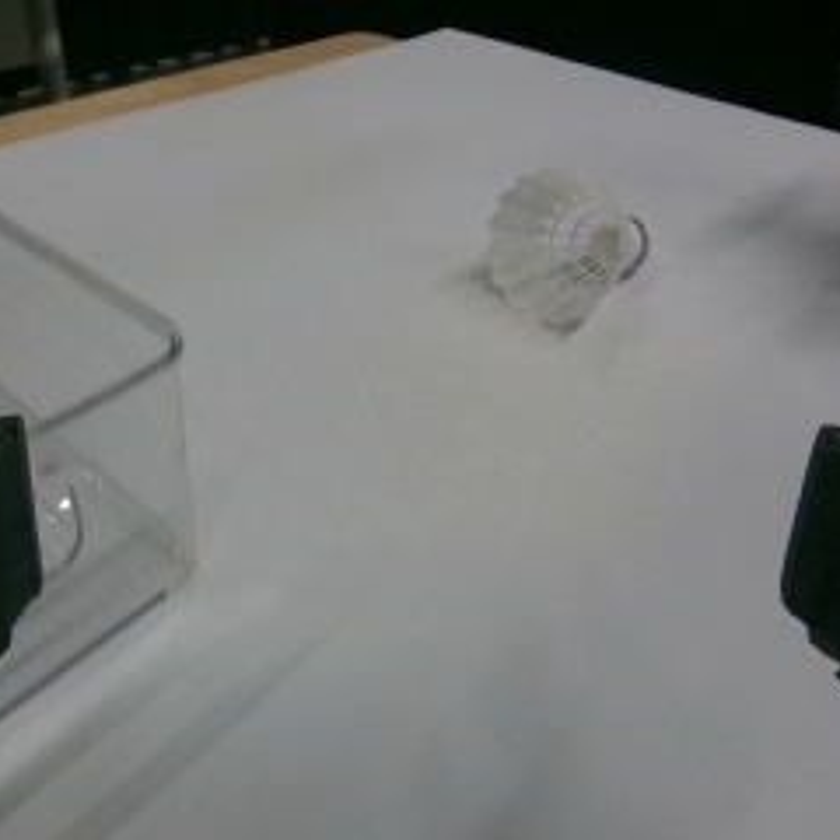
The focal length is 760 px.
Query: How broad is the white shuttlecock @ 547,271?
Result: 0.060 meters
